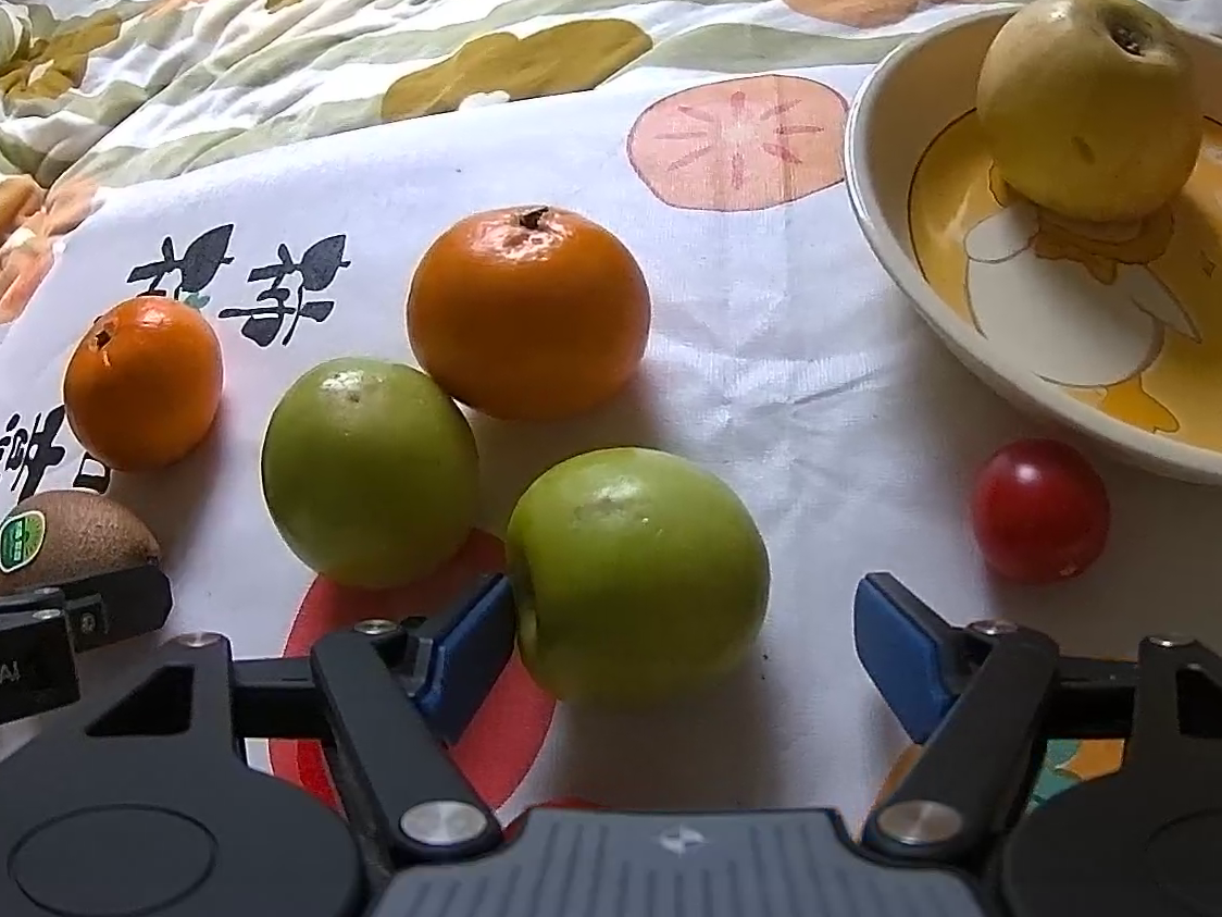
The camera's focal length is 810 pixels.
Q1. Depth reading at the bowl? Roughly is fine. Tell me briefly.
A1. I'd say 192 mm.

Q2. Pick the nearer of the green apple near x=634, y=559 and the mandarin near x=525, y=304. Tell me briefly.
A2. the green apple

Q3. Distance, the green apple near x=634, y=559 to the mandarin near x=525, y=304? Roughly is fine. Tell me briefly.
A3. About 80 mm apart.

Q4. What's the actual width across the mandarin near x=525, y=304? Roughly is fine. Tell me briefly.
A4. About 61 mm across.

